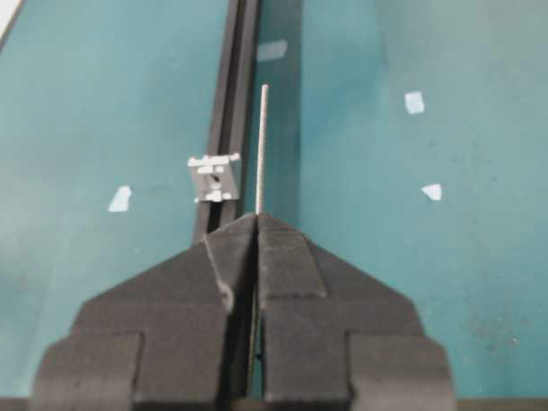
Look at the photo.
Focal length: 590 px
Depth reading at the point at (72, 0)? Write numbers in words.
forty-nine centimetres
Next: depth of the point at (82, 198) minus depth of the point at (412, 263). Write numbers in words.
five centimetres
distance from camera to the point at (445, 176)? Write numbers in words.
thirty-three centimetres
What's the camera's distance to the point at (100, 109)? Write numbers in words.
forty centimetres
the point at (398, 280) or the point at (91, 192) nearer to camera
the point at (398, 280)
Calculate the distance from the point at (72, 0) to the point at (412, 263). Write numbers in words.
thirty-seven centimetres
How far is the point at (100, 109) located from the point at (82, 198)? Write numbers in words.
eight centimetres
